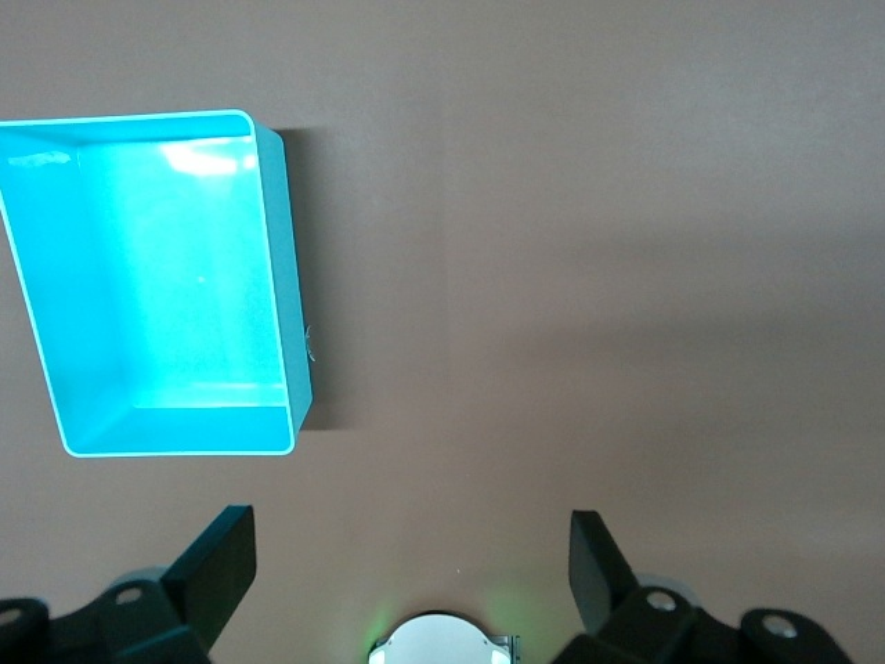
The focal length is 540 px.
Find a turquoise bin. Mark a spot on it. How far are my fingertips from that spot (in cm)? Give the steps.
Where the fingertips would meet: pixel (413, 540), depth ≈ 16.4 cm
Turquoise bin: pixel (148, 222), depth ≈ 57.5 cm
Forward = object depth − fingertip depth = 57.5 − 16.4 = 41.1 cm
Right of the fingertips ≈ -31.2 cm
Down from the fingertips ≈ -18.8 cm
Total distance = √(forward² + right² + down²) = √(41.1² + (-31.2)² + (-18.8)²) = 54.9 cm
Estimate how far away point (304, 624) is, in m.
0.714
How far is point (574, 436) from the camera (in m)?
0.624
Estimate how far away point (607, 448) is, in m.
0.627
